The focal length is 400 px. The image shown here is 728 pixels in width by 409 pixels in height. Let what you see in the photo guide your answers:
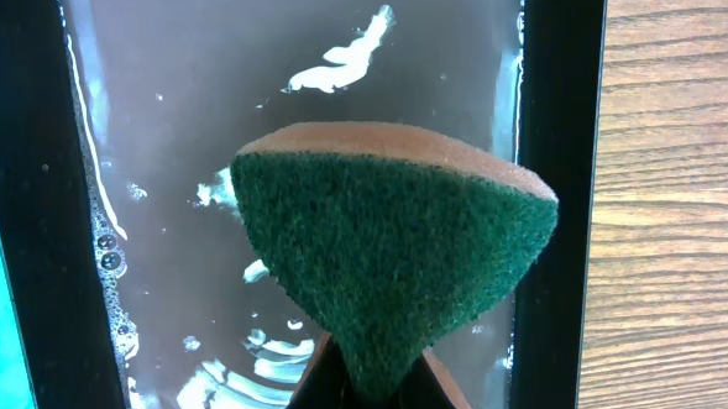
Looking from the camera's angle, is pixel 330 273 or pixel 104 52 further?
pixel 104 52

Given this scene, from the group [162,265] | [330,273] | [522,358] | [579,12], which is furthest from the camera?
[522,358]

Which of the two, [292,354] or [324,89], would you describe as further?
[292,354]

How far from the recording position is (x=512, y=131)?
0.560 feet

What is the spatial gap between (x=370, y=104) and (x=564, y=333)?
12.1 centimetres

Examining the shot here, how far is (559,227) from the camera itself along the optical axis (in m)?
0.156

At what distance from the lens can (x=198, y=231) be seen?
162 mm

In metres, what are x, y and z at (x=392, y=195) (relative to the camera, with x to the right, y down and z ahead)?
(0.005, -0.001, 0.064)

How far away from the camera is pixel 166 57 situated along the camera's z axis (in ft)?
0.482

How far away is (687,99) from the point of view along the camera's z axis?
0.598ft

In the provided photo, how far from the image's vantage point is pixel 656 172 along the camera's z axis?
18.8 cm

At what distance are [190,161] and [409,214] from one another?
0.119m

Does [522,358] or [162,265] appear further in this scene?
[522,358]

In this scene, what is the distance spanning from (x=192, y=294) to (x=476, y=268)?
13.5cm

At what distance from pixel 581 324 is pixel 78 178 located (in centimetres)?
19.6

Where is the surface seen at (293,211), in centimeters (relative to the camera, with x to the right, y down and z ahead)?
(-1.2, 0.1, 6.8)

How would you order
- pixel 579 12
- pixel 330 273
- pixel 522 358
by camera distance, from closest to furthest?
pixel 330 273 < pixel 579 12 < pixel 522 358

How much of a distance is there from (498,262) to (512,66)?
123mm

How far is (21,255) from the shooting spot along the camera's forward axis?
0.122 metres

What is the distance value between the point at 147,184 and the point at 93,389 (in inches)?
3.15

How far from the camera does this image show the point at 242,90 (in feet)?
0.502

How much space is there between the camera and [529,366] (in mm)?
182

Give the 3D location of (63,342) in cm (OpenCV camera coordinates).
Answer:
(-10.2, 4.7, 13.8)
